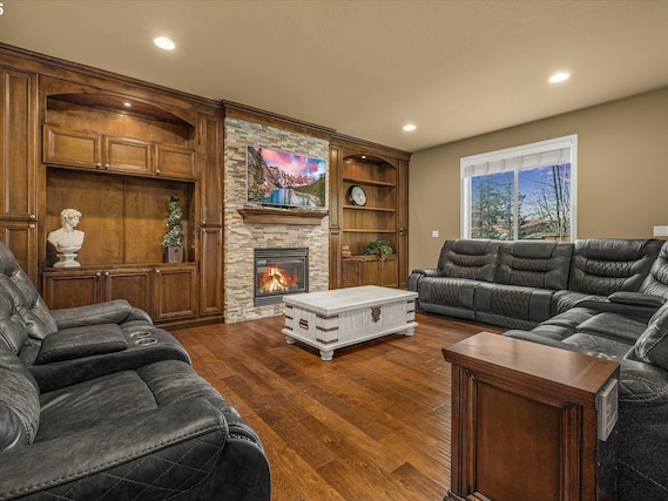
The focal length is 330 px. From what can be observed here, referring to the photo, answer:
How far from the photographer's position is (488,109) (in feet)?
14.5

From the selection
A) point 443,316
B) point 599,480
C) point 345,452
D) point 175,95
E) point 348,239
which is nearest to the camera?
point 599,480

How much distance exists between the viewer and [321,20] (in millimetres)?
2549

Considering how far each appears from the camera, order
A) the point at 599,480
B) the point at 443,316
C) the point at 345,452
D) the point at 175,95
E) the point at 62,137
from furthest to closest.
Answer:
the point at 443,316
the point at 175,95
the point at 62,137
the point at 345,452
the point at 599,480

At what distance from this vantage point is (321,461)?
1588 millimetres

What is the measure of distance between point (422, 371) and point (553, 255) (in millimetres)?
2572

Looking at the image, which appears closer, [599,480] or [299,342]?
[599,480]

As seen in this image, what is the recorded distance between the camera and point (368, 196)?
658 centimetres

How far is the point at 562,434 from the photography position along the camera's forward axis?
967mm

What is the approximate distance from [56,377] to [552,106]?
5417 millimetres

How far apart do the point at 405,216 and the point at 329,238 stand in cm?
204

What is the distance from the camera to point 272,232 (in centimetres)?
458

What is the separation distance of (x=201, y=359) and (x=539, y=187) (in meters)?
5.11

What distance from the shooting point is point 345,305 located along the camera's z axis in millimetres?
3002

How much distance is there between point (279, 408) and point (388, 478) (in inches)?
32.4

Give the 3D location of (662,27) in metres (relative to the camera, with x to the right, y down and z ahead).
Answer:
(2.59, -1.76, 2.71)

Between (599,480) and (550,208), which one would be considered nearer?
(599,480)

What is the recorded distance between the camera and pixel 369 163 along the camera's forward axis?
21.7ft

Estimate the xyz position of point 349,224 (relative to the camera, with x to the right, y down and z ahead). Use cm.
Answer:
(28, -49, 626)

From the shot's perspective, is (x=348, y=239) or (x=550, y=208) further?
(x=348, y=239)

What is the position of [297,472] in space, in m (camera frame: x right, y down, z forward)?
(-0.17, 1.02, 1.52)

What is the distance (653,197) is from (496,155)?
201 centimetres

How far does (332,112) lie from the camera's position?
14.6 feet
